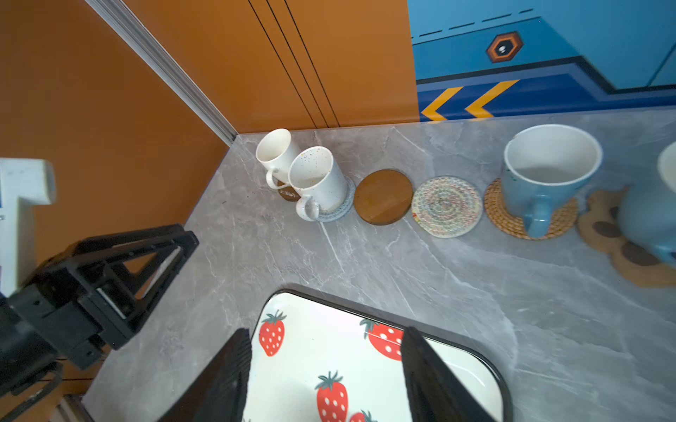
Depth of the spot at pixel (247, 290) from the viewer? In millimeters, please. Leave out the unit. 470
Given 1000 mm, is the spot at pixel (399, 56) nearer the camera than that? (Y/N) Y
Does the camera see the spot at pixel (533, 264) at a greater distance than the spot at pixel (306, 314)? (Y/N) N
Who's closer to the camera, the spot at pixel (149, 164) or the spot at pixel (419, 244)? spot at pixel (419, 244)
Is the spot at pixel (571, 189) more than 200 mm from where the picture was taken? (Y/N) Y
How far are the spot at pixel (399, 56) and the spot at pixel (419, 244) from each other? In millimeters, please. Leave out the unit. 318
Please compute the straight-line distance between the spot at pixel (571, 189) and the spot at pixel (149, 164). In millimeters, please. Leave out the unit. 812
